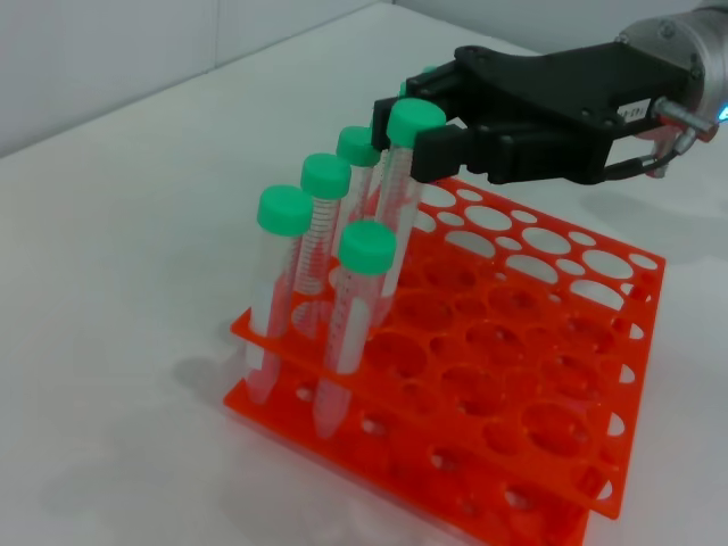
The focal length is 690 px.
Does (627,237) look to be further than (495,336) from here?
Yes

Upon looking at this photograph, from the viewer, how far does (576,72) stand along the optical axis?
0.293m

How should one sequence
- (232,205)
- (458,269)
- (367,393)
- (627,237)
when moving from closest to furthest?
(367,393) → (458,269) → (232,205) → (627,237)

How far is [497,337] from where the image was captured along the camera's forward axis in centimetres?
33.4

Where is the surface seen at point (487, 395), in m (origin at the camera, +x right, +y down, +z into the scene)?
(0.056, 0.051, 0.295)

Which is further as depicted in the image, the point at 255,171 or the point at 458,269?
the point at 255,171

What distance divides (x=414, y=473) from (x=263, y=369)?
8.0 cm

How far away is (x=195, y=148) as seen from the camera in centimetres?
51.1

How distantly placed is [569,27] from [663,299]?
0.518m

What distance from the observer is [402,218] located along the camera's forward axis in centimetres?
28.6

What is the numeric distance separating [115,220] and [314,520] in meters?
0.230

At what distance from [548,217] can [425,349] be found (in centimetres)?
16.8

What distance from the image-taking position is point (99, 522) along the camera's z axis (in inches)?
10.52

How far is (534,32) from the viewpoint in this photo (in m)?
0.886

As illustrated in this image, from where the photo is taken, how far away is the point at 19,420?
11.67 inches

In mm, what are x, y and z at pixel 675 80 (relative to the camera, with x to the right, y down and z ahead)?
(139, -85, 305)

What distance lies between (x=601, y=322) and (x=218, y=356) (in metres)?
0.195

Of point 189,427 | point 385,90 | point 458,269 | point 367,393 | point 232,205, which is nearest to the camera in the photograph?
point 367,393

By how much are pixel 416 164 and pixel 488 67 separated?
6.4cm

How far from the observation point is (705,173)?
65.0 cm

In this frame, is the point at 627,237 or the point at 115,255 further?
the point at 627,237

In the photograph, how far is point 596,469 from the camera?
10.66 inches

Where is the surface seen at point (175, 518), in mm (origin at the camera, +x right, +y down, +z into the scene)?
(-71, 95, 275)
